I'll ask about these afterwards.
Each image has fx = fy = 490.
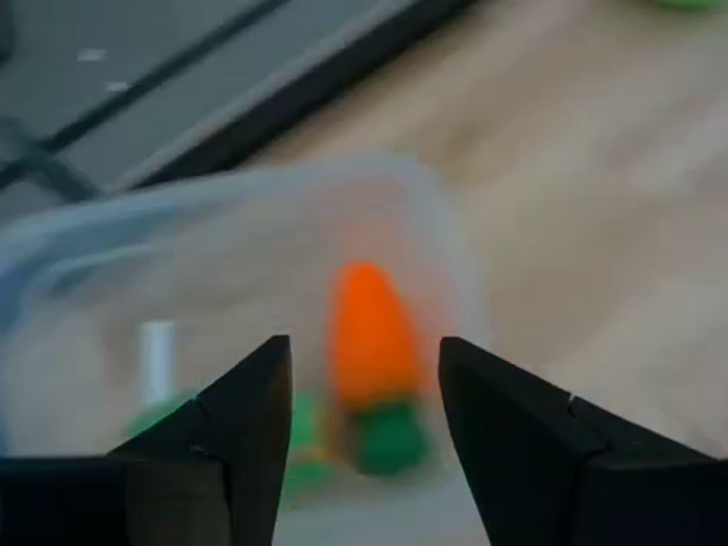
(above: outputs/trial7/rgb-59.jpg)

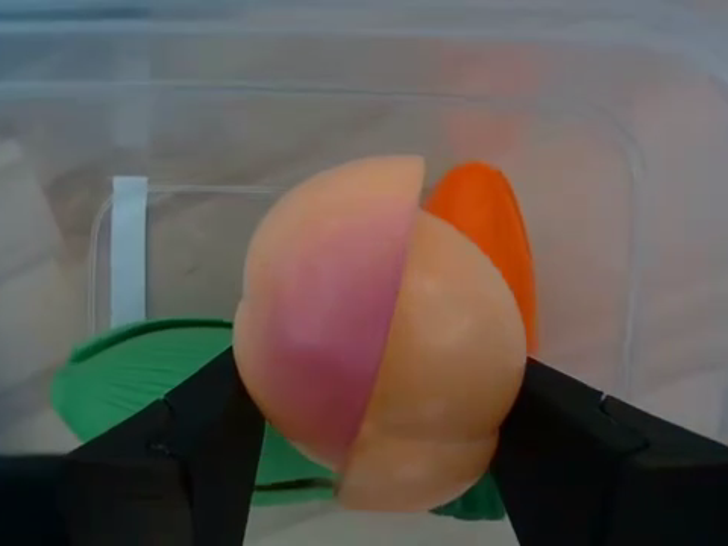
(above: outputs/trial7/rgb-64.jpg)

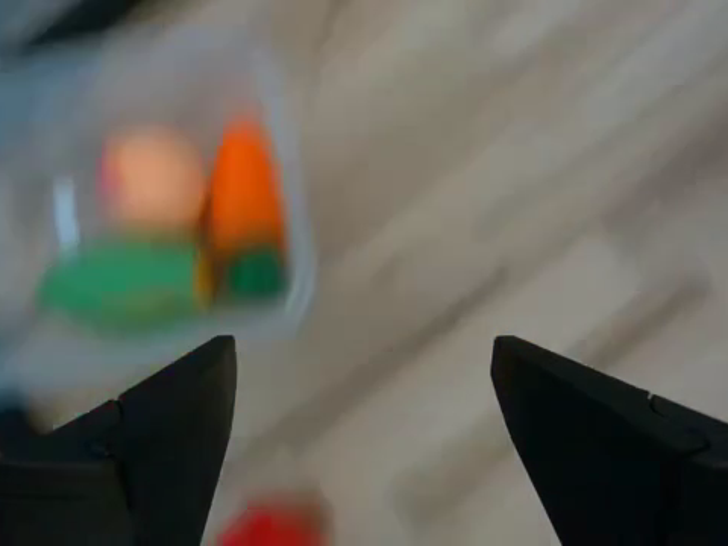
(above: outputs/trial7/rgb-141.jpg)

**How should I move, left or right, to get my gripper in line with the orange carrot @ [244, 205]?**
Left

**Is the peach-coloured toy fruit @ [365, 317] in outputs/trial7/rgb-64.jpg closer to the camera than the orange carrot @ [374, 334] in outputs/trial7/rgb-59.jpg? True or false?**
True

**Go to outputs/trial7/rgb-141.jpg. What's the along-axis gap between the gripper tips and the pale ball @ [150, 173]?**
Approx. 13.5 centimetres

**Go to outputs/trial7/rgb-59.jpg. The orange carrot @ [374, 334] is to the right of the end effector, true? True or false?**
True

